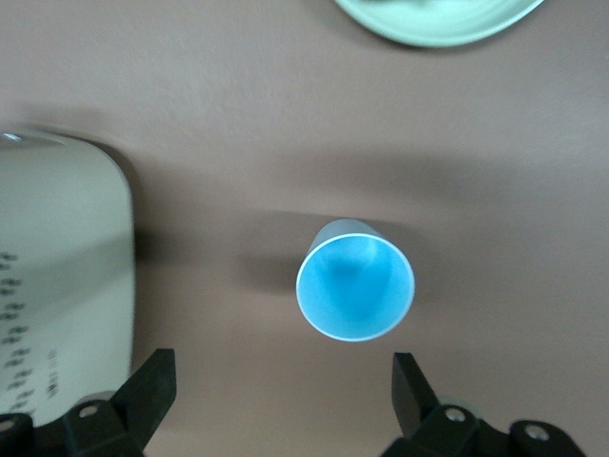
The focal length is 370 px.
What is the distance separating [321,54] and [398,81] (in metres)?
0.062

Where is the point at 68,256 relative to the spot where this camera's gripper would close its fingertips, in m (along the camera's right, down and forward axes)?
(-0.134, -0.048, 0.057)

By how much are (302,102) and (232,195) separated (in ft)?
0.310

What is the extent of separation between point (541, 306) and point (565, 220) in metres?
0.080

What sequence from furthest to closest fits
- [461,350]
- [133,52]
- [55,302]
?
[461,350] → [133,52] → [55,302]

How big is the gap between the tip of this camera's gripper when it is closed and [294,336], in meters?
0.185

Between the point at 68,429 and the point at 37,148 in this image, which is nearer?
the point at 68,429

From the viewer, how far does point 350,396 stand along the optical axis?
363 millimetres

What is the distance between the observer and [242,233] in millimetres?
319

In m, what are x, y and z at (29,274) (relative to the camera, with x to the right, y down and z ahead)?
(-0.145, 0.022, 0.190)

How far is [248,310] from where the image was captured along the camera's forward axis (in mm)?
340

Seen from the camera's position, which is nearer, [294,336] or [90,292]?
[90,292]

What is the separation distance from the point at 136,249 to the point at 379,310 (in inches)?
8.48

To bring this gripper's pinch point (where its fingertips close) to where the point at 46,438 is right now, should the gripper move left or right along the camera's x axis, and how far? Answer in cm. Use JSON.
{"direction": "left", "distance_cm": 6.1}

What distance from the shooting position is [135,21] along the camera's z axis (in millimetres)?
275

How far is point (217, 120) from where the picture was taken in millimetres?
294

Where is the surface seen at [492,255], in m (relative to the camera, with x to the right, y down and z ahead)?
(0.161, 0.020, 0.319)

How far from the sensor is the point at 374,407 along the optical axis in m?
0.366

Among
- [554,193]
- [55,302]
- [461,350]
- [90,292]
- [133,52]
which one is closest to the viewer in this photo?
[55,302]

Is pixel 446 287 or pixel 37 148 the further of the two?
pixel 446 287

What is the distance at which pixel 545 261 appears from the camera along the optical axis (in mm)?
319

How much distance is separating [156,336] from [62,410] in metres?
0.115

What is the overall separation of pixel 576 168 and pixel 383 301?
0.193 metres

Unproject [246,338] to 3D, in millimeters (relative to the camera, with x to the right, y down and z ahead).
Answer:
(-57, 100, 348)

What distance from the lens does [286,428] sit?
1.231 ft

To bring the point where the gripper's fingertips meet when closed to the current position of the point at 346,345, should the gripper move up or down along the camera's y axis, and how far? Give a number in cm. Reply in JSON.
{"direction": "down", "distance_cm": 4.4}

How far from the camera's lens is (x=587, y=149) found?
0.293 m
